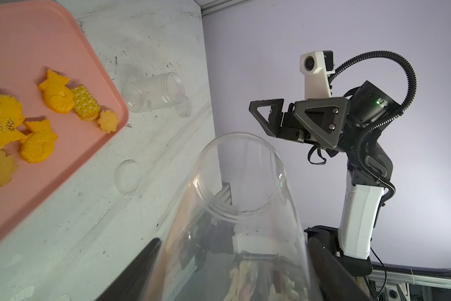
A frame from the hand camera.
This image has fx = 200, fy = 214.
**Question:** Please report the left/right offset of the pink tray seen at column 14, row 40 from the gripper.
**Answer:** left: 12.2 inches

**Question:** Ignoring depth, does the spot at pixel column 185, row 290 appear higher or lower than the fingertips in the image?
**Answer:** lower

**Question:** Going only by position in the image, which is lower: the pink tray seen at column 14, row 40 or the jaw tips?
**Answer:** the jaw tips

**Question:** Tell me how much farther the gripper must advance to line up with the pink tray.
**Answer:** 9.6 inches

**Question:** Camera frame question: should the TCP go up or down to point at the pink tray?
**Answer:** up

